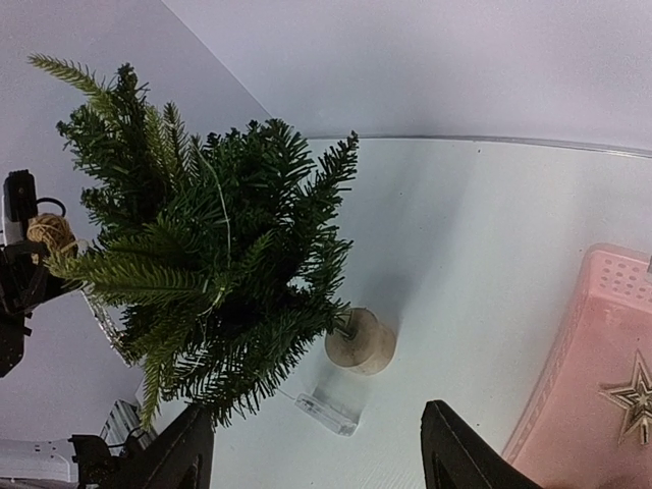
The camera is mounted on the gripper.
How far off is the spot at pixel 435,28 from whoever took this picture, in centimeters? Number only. 39
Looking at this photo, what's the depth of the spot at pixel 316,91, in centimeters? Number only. 64
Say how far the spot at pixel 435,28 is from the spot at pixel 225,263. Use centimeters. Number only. 42
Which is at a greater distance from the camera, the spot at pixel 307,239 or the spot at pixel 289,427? spot at pixel 289,427
